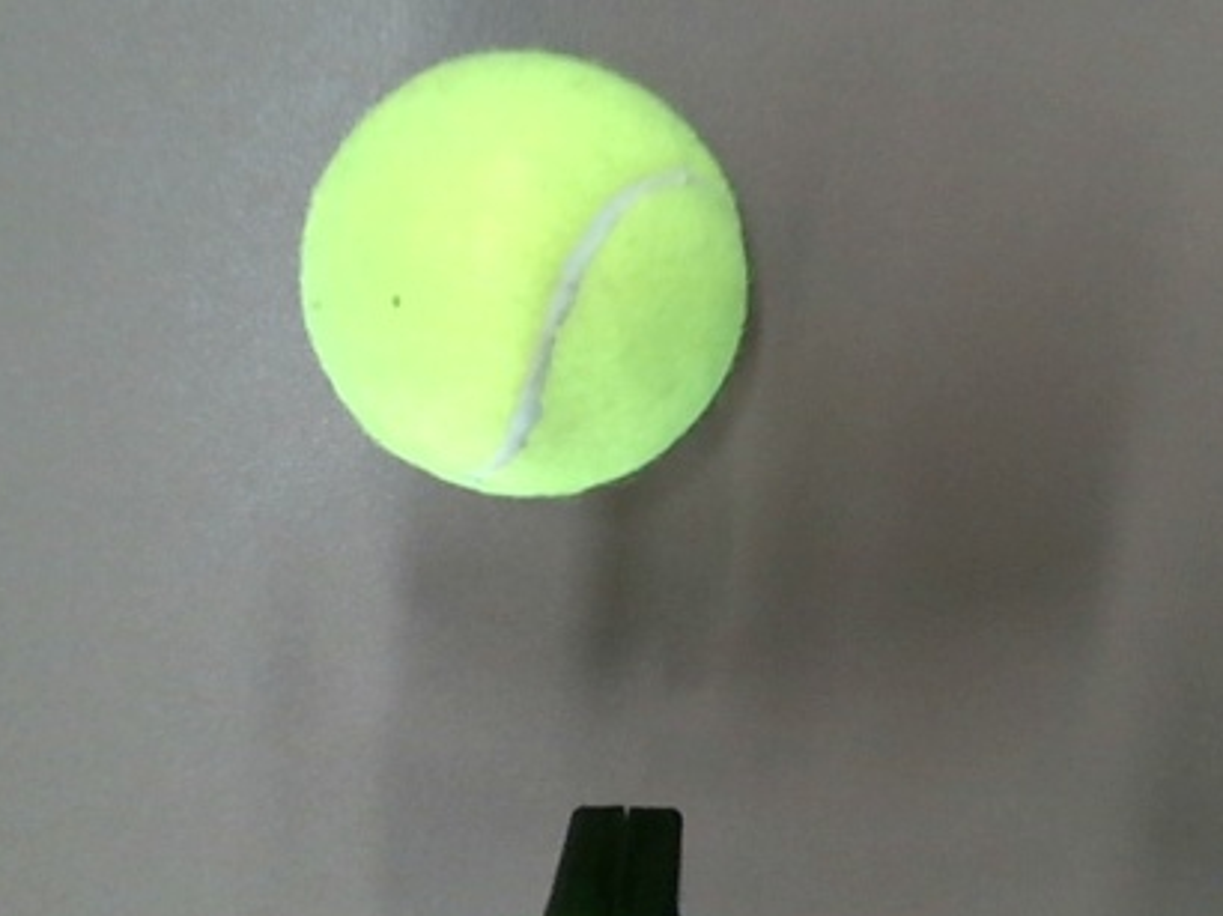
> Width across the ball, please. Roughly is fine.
7 centimetres
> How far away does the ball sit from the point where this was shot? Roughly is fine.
16 centimetres
